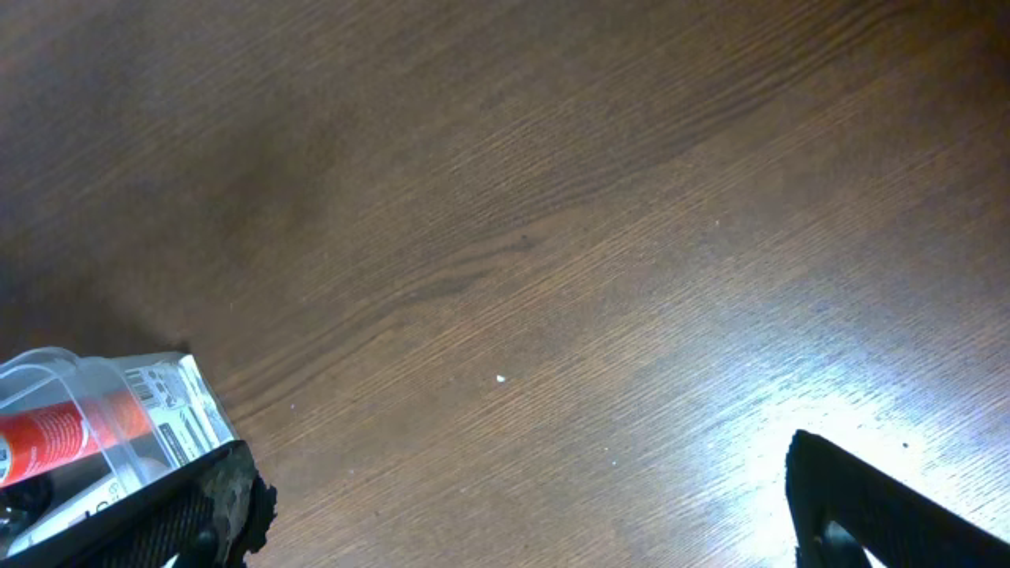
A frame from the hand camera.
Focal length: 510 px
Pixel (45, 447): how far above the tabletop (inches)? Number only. 4.4
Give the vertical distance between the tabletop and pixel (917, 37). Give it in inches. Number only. 0.0
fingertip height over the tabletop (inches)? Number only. 8.7
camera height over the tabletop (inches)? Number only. 12.5
